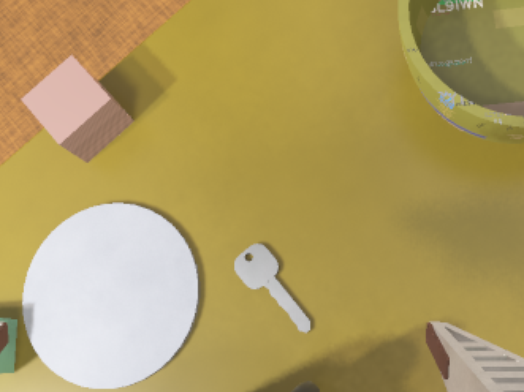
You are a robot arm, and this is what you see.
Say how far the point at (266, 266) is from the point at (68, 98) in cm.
Approximately 12.5 centimetres

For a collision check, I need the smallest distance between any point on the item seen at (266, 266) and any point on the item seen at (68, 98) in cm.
Approximately 9.2 centimetres

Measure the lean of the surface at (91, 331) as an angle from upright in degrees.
Approximately 90°

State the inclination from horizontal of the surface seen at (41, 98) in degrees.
Approximately 0°

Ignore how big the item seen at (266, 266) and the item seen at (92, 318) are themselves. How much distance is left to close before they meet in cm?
Approximately 1.8 centimetres

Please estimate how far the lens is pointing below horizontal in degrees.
Approximately 74°

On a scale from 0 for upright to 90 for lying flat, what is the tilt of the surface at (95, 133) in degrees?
Approximately 0°

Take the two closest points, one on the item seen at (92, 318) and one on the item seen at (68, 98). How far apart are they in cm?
Approximately 2.5 centimetres

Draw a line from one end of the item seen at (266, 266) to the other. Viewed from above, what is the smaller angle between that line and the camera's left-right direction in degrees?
Approximately 51°

